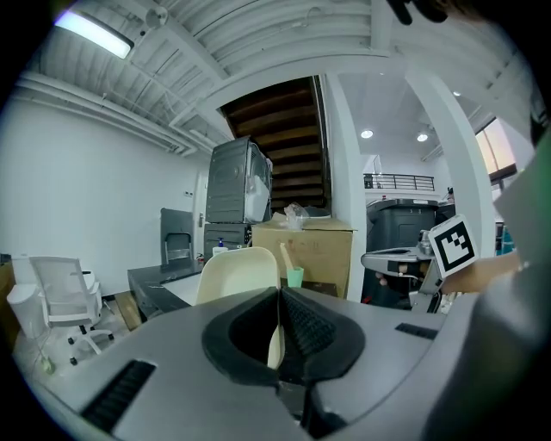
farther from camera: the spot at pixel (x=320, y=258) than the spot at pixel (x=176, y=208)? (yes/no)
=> No
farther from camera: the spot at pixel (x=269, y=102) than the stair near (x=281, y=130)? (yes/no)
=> No
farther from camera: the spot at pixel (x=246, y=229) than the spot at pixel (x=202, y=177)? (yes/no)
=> No
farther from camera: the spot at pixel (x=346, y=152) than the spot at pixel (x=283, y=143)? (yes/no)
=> No
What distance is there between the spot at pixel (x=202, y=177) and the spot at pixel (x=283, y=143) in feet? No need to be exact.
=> Around 7 feet
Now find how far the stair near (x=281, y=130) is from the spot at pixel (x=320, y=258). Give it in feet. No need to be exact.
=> Around 6 feet
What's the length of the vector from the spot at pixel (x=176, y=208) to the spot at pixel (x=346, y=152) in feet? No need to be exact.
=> Around 9 feet
